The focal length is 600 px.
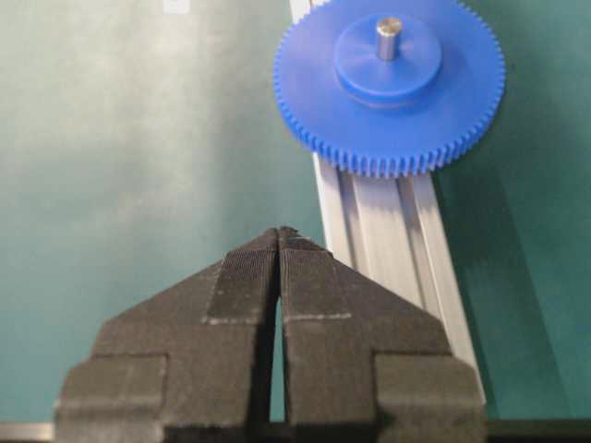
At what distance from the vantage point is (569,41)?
36.9 centimetres

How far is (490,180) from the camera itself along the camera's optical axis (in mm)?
329

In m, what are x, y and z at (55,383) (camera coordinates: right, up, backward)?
(-0.114, -0.074, -0.290)

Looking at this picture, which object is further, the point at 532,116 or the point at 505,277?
the point at 532,116

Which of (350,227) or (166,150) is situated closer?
(350,227)

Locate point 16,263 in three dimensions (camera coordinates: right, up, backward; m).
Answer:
(-0.146, -0.017, -0.319)

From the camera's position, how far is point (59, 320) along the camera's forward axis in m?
0.304

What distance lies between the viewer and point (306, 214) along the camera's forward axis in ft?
1.062

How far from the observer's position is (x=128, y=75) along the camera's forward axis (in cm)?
37.0

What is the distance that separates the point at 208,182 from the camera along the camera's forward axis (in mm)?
335

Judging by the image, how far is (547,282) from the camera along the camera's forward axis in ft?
0.995

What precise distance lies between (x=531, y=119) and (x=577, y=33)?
2.95 inches

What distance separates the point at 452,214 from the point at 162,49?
0.678 ft

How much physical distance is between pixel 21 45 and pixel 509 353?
1.126ft

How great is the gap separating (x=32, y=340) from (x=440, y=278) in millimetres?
204

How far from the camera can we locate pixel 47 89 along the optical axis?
368 millimetres

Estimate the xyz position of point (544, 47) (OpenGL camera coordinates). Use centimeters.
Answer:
(15.5, 11.2, -36.7)

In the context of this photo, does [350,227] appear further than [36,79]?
No

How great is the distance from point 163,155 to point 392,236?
14.0cm

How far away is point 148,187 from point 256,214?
0.064 meters

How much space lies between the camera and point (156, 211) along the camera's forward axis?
0.328 m
